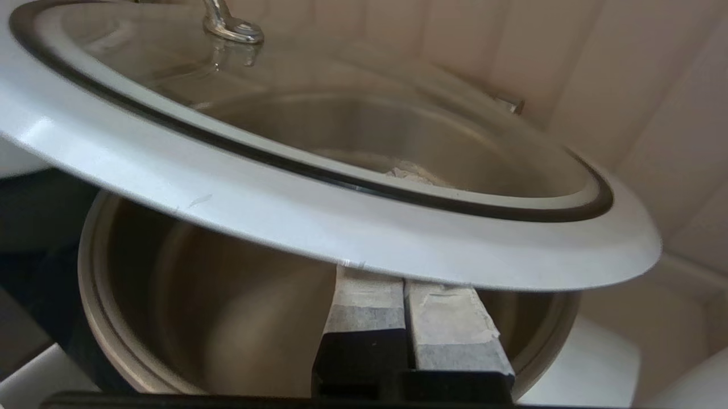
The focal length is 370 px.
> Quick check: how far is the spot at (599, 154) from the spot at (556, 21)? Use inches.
About 5.2 in.
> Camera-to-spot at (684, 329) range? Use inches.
Maybe 12.3 in.
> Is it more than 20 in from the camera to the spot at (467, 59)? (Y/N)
N
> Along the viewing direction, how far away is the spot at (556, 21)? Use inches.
Looks like 12.5 in.
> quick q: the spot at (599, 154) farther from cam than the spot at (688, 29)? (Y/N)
Y
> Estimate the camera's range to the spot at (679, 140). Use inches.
The camera is 12.2 in from the spot at (679, 140).
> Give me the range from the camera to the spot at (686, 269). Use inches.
13.1 in or so.
